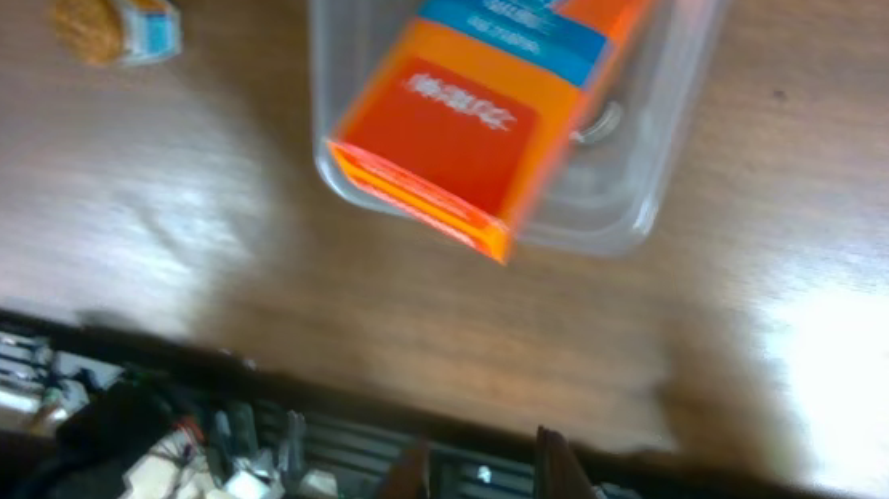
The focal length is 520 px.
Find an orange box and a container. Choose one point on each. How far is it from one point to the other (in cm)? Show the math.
Orange box: pixel (450, 141), depth ~ 16.5 cm
Container: pixel (591, 219), depth ~ 27.0 cm
Gap in the image plane ~ 7.2 cm
Depth gap = 27.0 - 16.5 = 10.5 cm
Distance = sqrt(gap in the image plane**2 + depth gap**2) = sqrt(7.2**2 + 10.5**2) = 12.7 cm
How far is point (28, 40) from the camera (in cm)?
33.7
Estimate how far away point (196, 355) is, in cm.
43.4
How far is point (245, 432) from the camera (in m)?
0.418
